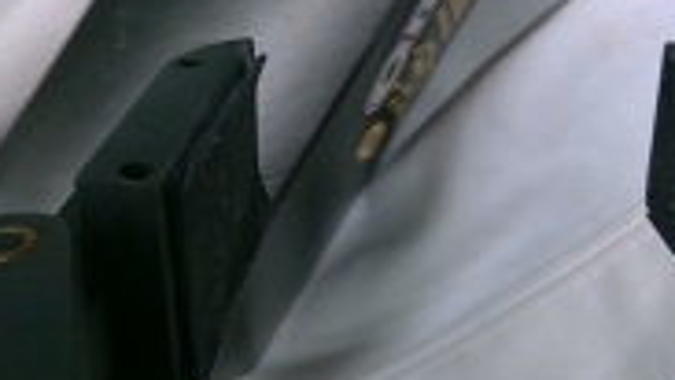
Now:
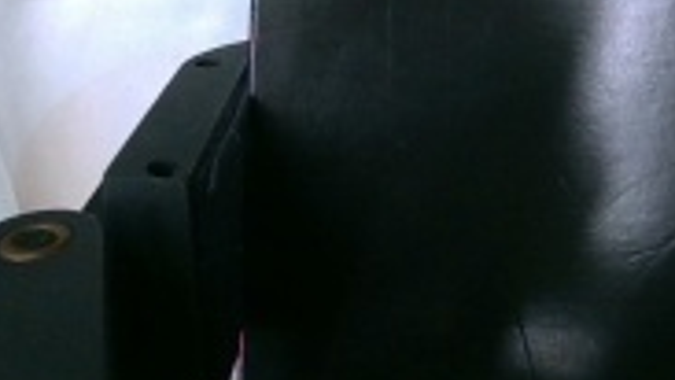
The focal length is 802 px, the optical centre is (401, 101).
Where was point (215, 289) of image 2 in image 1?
on the gripper
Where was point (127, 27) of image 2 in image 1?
out of view
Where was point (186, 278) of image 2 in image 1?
on the gripper
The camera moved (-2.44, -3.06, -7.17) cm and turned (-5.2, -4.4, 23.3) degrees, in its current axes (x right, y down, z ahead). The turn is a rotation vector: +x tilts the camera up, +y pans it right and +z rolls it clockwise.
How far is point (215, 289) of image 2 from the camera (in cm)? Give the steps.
Match in image 1: it moves with the camera, so can't triangulate
Depth by eye: about 8.2 cm
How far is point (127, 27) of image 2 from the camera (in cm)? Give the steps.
Match in image 1: out of view, so can't triangulate
Depth by eye: about 25.8 cm
